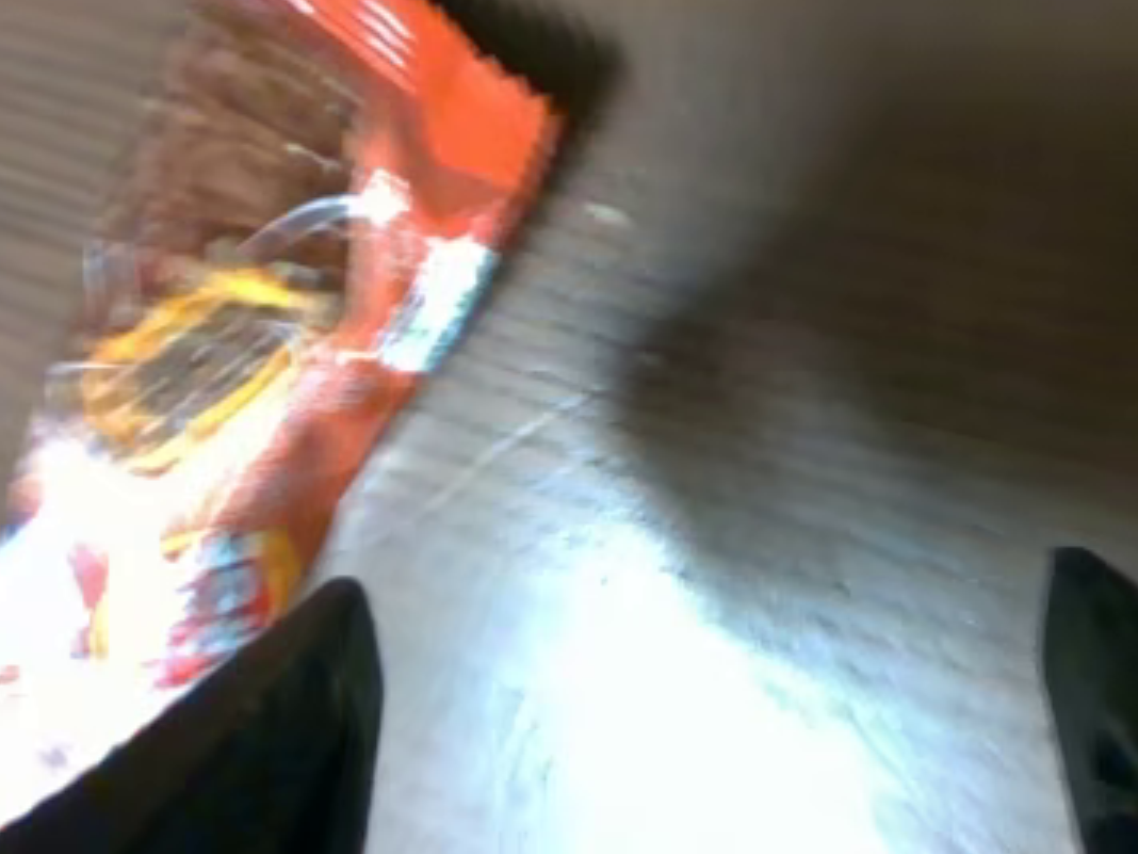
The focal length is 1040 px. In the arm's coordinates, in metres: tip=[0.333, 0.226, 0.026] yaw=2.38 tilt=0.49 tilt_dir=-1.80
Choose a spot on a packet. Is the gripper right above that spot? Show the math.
Packet: at (337, 155)
Spot straight below the gripper: (748, 572)
Gap right in the picture ≈ -0.045 m
Gap up in the picture ≈ 0.048 m
Picture right, in the arm's axes = (cos(yaw), sin(yaw)) = (cos(2.38), sin(2.38)) = (-0.724, 0.690)
Picture up, in the arm's axes = (-sin(yaw), cos(yaw)) = (-0.690, -0.724)
Move = gap right × picture right + gap up × picture up = -0.045 × (-0.724, 0.690) + 0.048 × (-0.690, -0.724) = (-0.001, -0.066) m
Goal = tip + move = (0.333, 0.226) + (-0.001, -0.066) = (0.332, 0.160) m
Length of the move = √((-0.001)² + (-0.066)²) = 0.066 m
Lined up (within 0.02 m)? 0.066 ≥ 0.02, so no
